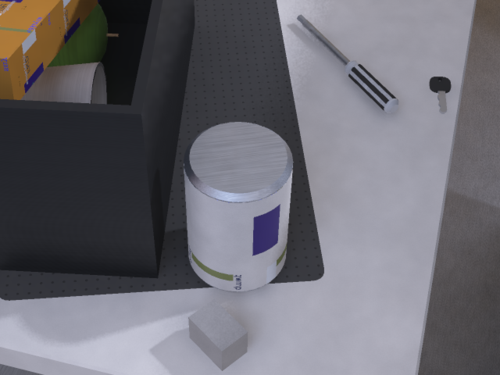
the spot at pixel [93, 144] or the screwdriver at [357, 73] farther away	The screwdriver at [357, 73]
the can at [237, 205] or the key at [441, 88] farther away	The key
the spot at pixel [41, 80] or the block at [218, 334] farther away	The spot at pixel [41, 80]
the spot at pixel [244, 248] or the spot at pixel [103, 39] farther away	The spot at pixel [103, 39]
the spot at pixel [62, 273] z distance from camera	68 centimeters
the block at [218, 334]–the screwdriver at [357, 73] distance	30 centimeters
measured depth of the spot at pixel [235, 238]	62 centimeters
